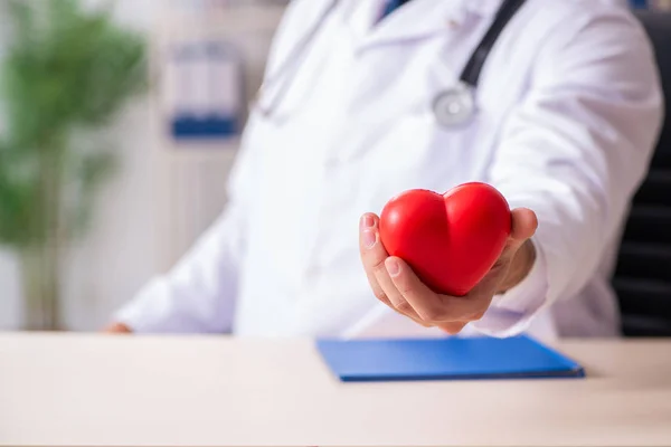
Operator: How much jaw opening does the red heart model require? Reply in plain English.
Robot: The red heart model is roughly 0.087 metres across.
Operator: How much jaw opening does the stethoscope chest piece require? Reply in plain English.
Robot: The stethoscope chest piece is roughly 0.046 metres across.
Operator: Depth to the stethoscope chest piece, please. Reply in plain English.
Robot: Seen from the camera, the stethoscope chest piece lies at a depth of 1.296 metres.
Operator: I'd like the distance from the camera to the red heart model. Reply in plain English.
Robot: Along the camera's viewing axis, the red heart model is 0.915 metres out.
